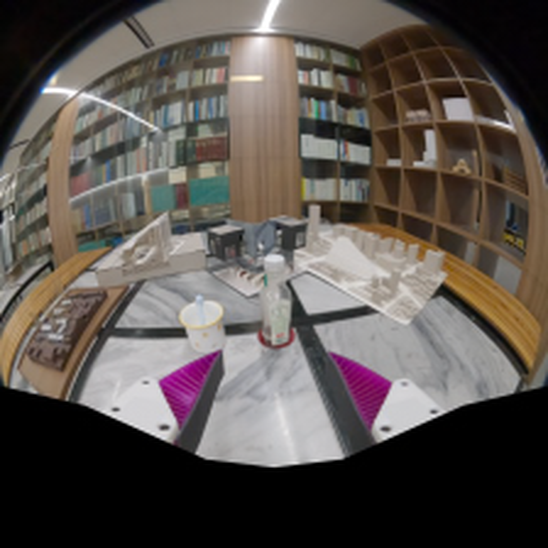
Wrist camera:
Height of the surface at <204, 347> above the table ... 2.2 cm
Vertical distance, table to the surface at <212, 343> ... 3.0 cm
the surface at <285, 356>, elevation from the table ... 0.0 cm
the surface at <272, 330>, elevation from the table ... 5.7 cm
